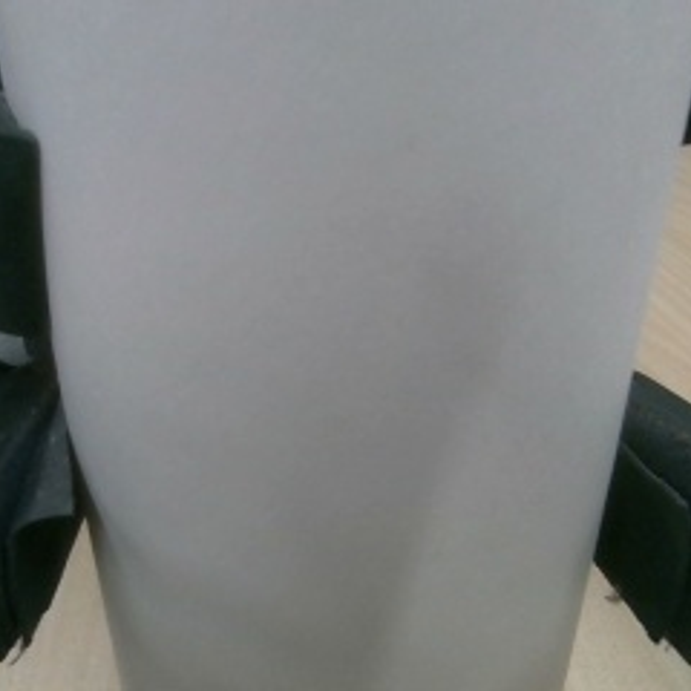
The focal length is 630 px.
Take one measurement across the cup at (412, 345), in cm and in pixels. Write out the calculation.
Actual size ≈ 5.7 cm
Opposite edges: (56, 345), (634, 345)
Size in pixels = 634 − 56 = 578 px
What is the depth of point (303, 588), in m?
0.060
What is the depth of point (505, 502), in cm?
5.9
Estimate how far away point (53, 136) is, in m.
0.056
